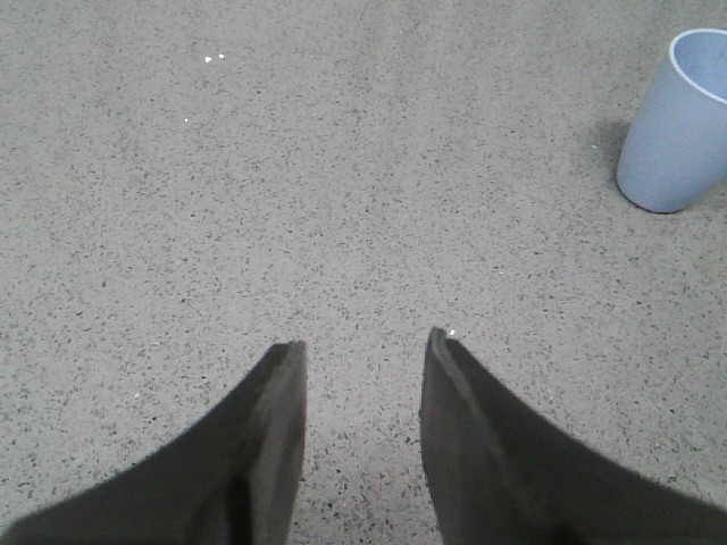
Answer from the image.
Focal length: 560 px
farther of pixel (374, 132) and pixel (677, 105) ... Pixel (374, 132)
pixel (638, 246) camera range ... 38 cm
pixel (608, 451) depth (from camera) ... 30 cm
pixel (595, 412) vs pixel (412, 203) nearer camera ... Pixel (595, 412)
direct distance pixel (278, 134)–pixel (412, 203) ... 12 cm
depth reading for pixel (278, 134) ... 42 cm
